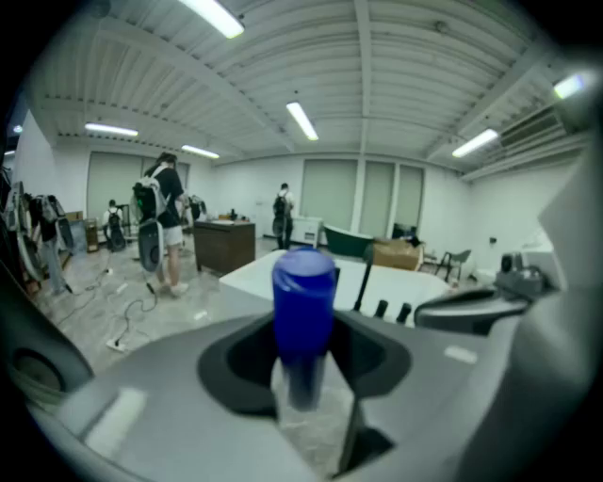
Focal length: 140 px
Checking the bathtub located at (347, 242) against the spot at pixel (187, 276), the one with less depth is the spot at pixel (187, 276).
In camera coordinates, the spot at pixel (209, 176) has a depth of 484 cm.
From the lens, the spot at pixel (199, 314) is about 103 cm away.
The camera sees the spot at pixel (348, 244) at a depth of 322 cm.
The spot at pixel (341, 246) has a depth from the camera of 331 cm.
